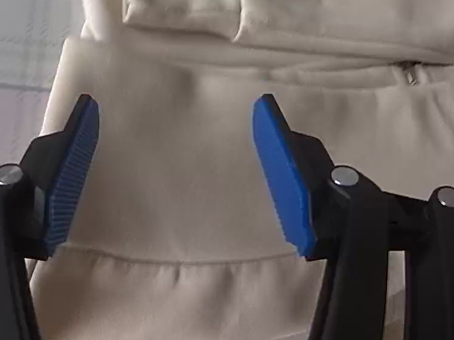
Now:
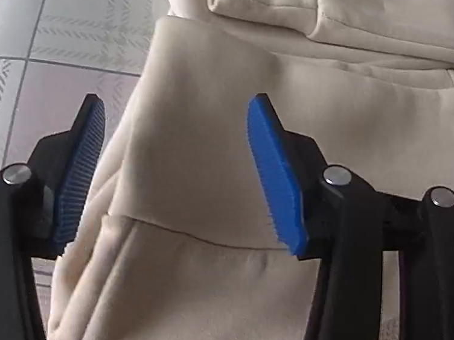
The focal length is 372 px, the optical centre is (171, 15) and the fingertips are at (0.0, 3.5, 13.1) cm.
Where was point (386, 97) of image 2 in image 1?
[312, 105]
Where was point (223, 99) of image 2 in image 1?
[130, 119]
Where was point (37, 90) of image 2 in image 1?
out of view
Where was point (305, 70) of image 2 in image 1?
[222, 82]
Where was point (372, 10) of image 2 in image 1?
[306, 6]
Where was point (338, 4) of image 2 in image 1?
[265, 5]
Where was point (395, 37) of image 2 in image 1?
[329, 36]
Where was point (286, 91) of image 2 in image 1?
[200, 105]
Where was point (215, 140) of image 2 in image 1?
[125, 161]
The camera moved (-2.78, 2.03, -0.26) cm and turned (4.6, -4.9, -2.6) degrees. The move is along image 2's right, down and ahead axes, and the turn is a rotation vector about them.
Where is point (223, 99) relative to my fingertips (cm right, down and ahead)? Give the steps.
In image 1: (130, 119)
Lens distortion: small
Without the rotation = (130, 119) rotated by (-4.6, 4.9, 2.6) degrees = (156, 150)
Disparity in x = 156 - 223 = -67 px
Pixels from centre = 156 - 171 = -15 px
Depth = (focal length · move right - pixels from centre · move ahead) / disparity = (372 · (-2.78) - (-15) · (-0.26)) / (-67) = (-1034.16 - 3.9) / (-67) = -1038.06 / (-67) = 15.5 cm
Right of the camera = (x - centre x) · depth / focal length = (223 - 171) · 15.5 / 372 = 2.2 cm
Down from the camera = (y - centre y) · depth / focal length = (99 - 15) · 15.5 / 372 = 3.5 cm
From the fingertips = (right, down, depth) - fingertips = (2.2, 3.5, 15.5) - (0.0, 3.5, 13.1) = (2.2, 0.0, 2.4) cm
Between the fingers? no
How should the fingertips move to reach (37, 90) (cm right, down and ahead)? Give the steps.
In image 1: out of view, so can't triangulate
Depth ≈ 16.3 cm
Right of the camera ≈ -6.2 cm
Down from the camera ≈ 3.5 cm
From the fingertips = (right, down, depth) - fingertips = (-6.2, 3.5, 16.3) - (0.0, 3.5, 13.1) = (-6.2, 0.0, 3.2) cm
Between the fingers? no
